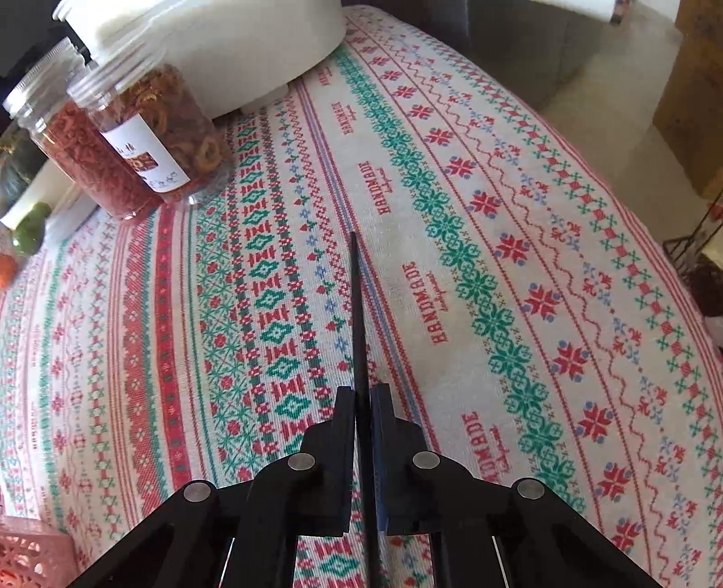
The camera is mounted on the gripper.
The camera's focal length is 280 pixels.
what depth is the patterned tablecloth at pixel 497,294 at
approximately 5.4 inches
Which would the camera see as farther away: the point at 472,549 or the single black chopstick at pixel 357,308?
the single black chopstick at pixel 357,308
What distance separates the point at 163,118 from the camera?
approximately 5.3 inches
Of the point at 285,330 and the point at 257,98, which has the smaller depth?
the point at 285,330
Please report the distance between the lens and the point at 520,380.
approximately 4.8 inches
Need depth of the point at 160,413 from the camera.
approximately 5.7 inches
